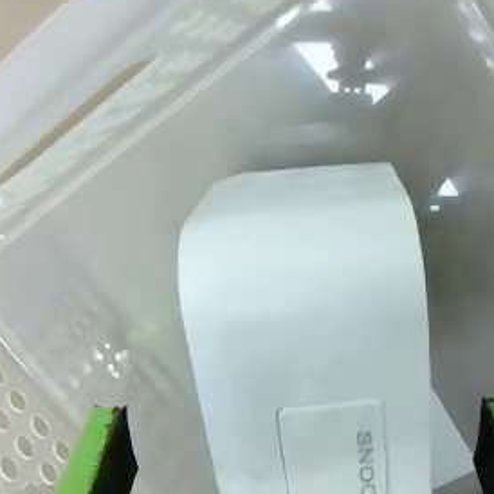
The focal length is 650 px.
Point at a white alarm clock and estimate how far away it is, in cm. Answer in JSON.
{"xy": [307, 366], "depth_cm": 12.3}
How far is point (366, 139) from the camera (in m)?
0.181
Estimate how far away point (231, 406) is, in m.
0.127
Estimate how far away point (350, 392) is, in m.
0.124
